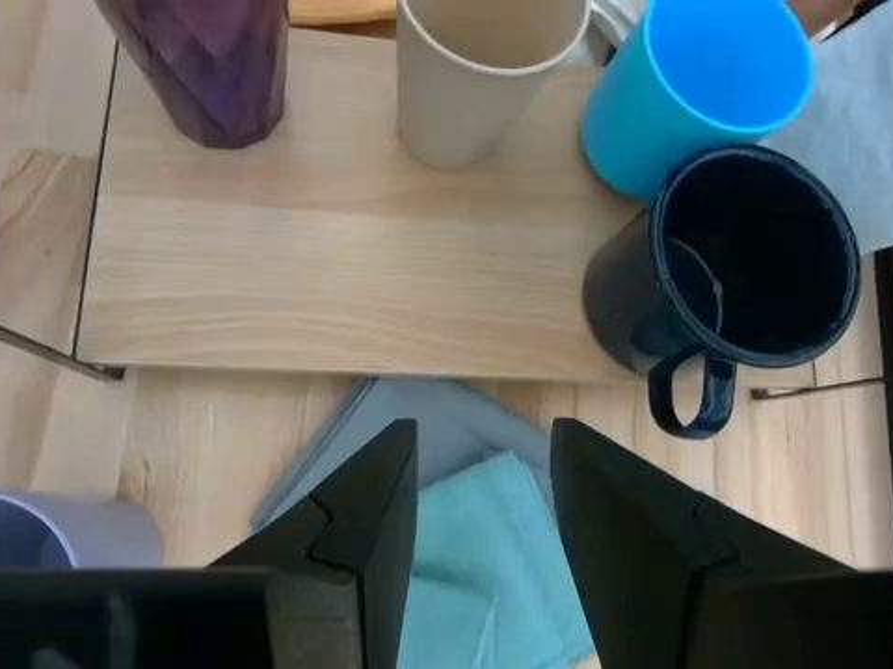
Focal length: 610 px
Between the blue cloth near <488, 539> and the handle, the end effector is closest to the handle.
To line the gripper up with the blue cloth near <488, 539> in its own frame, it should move 18 millimeters to the right and 165 millimeters down.
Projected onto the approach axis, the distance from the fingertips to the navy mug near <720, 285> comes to 233 millimeters.
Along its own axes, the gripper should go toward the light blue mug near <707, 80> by 130 millimeters to the right and 71 millimeters up.
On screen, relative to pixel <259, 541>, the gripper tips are higher.
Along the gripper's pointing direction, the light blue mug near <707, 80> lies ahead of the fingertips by 242 millimeters.
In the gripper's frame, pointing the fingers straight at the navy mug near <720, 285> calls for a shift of 150 millimeters to the right and 36 millimeters down.
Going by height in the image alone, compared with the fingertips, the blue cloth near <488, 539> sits lower.
